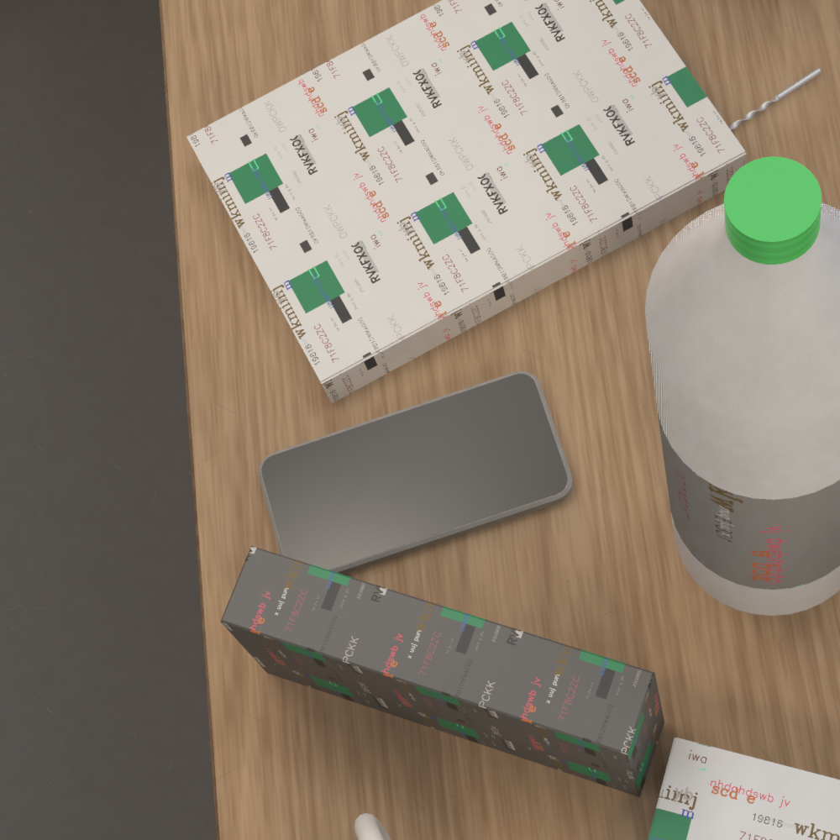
I'd like to know which is nearer the camera: the spot at (583, 68) or the spot at (644, 705).
Options: the spot at (583, 68) | the spot at (644, 705)
-> the spot at (644, 705)
Between the phone @ (417, 475) and the bottle @ (753, 390), which is nearer the lens?
Options: the phone | the bottle
-> the bottle
Could you estimate how far the spot at (399, 684) is from the camera?
Options: 51.0 inches | 80.9 inches | 128.4 inches | 32.1 inches
-> 32.1 inches
How far away does the box @ (448, 669) sit from the point where this was shot?
Options: 16.8 inches | 31.7 inches | 8.9 inches | 4.7 inches
-> 31.7 inches
Compare the depth of the spot at (5, 560) and the spot at (568, 96); which is closer to the camera?
Options: the spot at (568, 96) | the spot at (5, 560)
-> the spot at (568, 96)
Please tell me the depth of the spot at (504, 73) as seen from the camera.
Options: 26.9 inches | 13.0 inches | 18.7 inches | 38.6 inches
-> 38.6 inches
